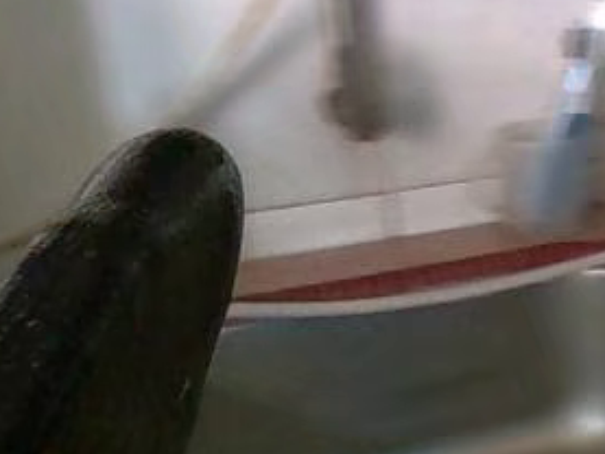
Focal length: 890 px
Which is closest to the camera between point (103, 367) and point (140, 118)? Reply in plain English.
Point (103, 367) sits closer.

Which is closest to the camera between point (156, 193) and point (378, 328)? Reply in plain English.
Point (156, 193) sits closer.

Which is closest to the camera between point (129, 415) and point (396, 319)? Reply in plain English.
Point (129, 415) sits closer.

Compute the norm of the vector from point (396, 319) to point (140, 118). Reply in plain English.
The distance is about 225 mm.

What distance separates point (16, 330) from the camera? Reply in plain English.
Roughly 69 mm.

